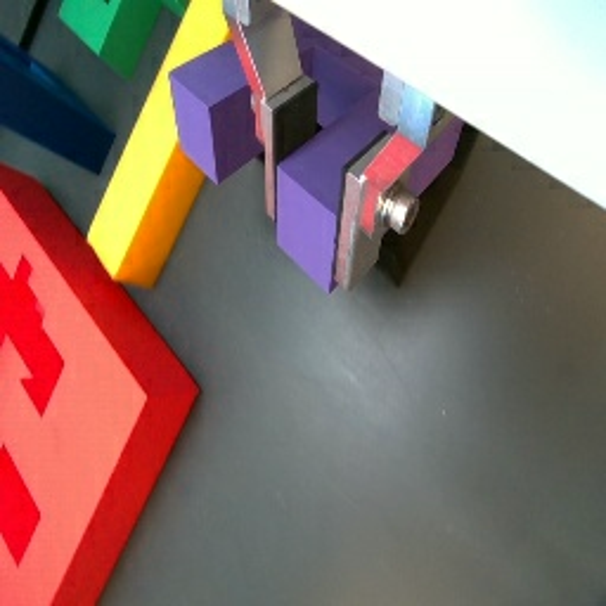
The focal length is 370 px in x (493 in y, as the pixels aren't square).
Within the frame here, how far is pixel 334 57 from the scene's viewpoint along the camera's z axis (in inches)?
7.51

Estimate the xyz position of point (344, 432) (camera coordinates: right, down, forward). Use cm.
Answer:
(2.9, 5.7, 22.2)

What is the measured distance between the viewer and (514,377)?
19.1 centimetres

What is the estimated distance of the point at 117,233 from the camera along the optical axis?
25.0 centimetres

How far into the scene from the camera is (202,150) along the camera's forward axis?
0.612ft

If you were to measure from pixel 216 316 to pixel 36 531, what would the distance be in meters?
0.154

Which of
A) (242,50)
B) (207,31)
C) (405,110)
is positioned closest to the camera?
(405,110)

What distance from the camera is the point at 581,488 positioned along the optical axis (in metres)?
0.177

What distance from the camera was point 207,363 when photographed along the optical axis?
26.1 centimetres

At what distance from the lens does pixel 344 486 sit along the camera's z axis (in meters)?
0.220

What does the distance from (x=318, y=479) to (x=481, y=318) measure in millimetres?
117

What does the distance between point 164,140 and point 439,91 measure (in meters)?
0.209

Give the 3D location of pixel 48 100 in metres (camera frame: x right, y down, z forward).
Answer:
(-0.174, -0.108, 0.259)

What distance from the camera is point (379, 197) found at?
112 mm

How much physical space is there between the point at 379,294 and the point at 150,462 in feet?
0.565

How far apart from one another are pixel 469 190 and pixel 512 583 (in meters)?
0.155

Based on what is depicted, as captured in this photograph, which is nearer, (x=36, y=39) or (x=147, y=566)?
(x=147, y=566)

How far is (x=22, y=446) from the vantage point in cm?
24.6

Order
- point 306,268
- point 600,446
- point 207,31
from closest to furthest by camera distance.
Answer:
point 306,268, point 600,446, point 207,31

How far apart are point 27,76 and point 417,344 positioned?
28.2cm

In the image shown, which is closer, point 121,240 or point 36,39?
point 121,240

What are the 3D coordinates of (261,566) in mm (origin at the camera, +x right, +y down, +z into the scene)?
(-22, 125, 235)

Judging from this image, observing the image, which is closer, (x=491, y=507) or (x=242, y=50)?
(x=242, y=50)
